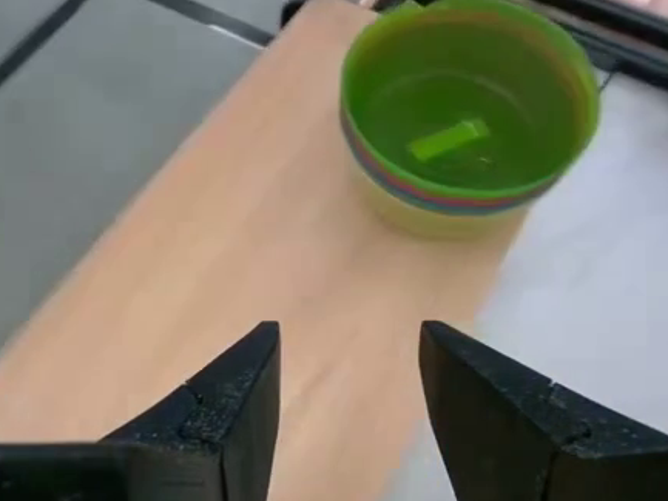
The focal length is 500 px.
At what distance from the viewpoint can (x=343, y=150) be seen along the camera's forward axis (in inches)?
12.05

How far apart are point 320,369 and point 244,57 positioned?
5.073ft

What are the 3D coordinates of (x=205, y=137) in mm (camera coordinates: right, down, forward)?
(-79, -70, 305)

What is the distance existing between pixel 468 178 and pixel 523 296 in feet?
0.641

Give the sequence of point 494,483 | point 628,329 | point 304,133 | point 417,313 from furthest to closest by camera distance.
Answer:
point 628,329
point 304,133
point 417,313
point 494,483

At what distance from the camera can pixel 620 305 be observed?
433 mm

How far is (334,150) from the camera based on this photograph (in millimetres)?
306

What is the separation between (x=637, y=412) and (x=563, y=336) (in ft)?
0.249

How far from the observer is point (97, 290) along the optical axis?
0.263 m

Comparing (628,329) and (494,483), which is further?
(628,329)

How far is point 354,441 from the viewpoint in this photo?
24.1 centimetres

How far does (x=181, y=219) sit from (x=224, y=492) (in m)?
0.242

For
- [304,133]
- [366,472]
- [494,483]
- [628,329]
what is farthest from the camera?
[628,329]

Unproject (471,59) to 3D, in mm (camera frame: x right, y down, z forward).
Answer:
(76, -106, 282)

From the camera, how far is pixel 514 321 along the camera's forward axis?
1.404 ft

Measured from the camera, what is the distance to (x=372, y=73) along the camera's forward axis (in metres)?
0.267

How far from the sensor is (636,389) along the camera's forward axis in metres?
0.406

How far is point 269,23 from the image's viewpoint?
1673mm

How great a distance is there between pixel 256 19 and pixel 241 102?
5.060ft

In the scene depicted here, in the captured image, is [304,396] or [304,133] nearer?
[304,396]

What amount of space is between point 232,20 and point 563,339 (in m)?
1.611

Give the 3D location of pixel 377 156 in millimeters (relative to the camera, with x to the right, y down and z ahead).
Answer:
(19, -43, 229)

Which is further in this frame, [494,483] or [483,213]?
[483,213]
